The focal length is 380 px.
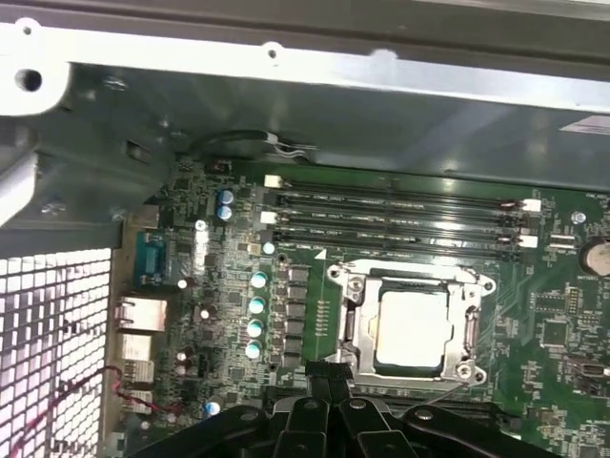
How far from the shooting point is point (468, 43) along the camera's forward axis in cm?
7.7

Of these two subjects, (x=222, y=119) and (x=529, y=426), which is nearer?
(x=222, y=119)

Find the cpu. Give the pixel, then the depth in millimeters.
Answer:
[412, 329], 223 millimeters

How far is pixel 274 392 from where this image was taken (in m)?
0.23

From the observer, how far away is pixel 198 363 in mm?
219

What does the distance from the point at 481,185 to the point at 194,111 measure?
172 millimetres

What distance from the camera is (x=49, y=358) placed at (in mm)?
147

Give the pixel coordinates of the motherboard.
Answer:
(239, 248)

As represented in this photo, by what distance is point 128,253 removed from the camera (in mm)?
206

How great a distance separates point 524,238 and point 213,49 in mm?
203

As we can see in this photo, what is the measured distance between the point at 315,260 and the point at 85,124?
0.486 ft

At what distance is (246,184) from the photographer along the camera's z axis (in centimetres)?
22.9

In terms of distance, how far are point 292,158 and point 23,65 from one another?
0.15 meters

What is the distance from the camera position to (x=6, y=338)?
124 millimetres

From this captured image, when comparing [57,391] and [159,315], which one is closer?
[57,391]

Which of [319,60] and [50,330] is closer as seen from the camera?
[319,60]

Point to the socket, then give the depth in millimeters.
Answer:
(348,320), 226 millimeters

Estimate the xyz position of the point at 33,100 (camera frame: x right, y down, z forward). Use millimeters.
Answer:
(-57, -28, 78)

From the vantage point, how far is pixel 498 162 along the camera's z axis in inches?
7.40

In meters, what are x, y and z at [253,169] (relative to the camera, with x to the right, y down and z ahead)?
(-0.031, -0.039, 0.229)
